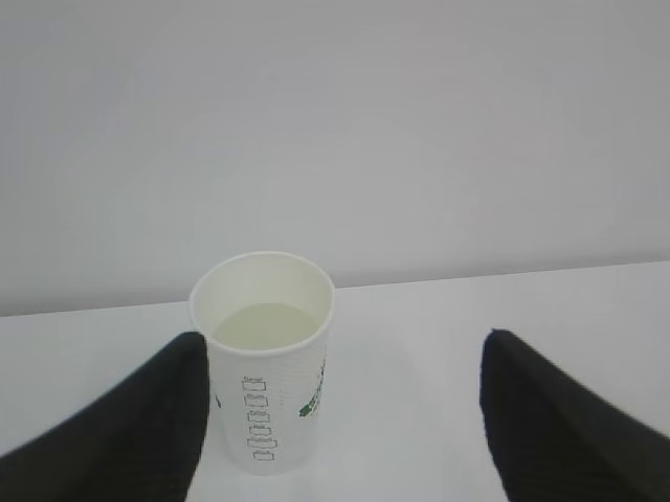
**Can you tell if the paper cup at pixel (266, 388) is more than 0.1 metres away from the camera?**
Yes

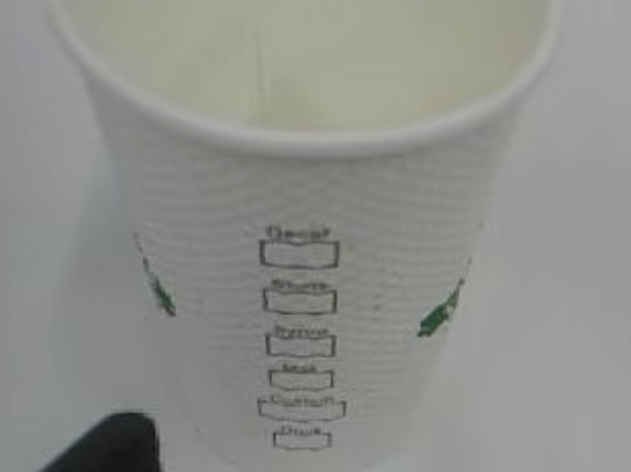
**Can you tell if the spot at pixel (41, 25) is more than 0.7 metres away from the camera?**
No

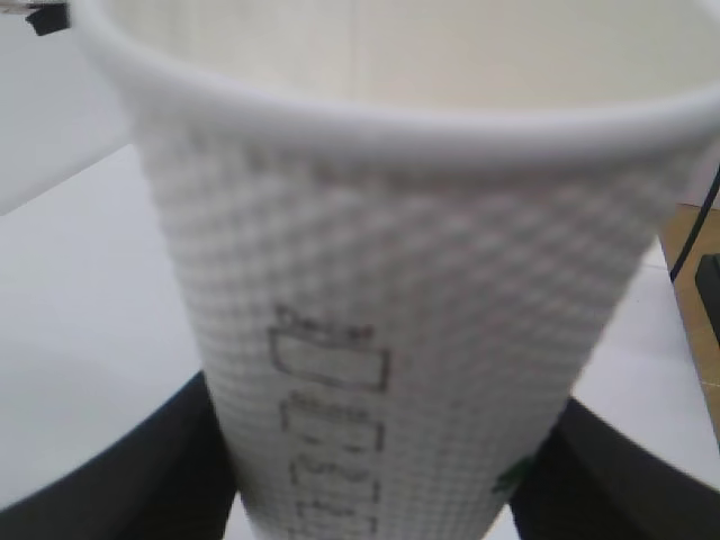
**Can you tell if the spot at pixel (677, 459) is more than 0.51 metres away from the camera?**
No

